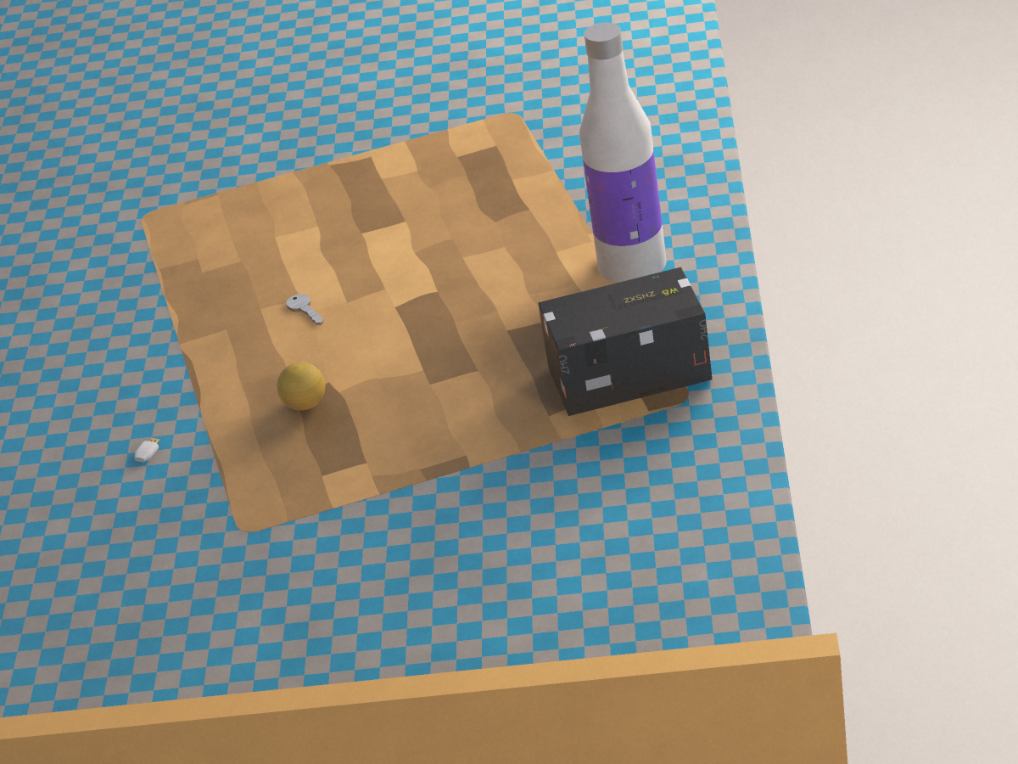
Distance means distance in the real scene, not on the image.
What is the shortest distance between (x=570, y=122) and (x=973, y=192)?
1.167 meters

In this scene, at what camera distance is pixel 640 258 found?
1964 mm

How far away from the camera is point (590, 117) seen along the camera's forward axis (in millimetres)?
1896

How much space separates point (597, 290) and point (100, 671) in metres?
0.500

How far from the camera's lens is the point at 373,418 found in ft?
6.170

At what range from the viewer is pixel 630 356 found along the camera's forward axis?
1.826 meters

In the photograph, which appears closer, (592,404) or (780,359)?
(592,404)

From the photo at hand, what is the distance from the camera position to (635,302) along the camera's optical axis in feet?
6.037

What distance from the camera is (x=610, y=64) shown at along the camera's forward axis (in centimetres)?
186.4

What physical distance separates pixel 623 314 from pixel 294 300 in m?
0.340

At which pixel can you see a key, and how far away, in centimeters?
(304, 306), 201.4 centimeters

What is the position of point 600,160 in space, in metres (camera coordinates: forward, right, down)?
(1.906, 0.076, -0.183)

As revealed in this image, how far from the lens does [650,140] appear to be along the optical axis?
191.3 centimetres

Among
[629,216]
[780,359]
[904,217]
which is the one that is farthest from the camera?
[904,217]

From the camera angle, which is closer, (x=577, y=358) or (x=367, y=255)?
(x=577, y=358)

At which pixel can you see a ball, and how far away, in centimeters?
(300, 386), 187.6 centimeters

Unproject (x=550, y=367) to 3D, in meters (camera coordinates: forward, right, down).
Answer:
(1.882, 0.034, -0.012)

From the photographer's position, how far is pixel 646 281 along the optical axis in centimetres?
186.1

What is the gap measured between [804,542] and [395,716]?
1.274 meters
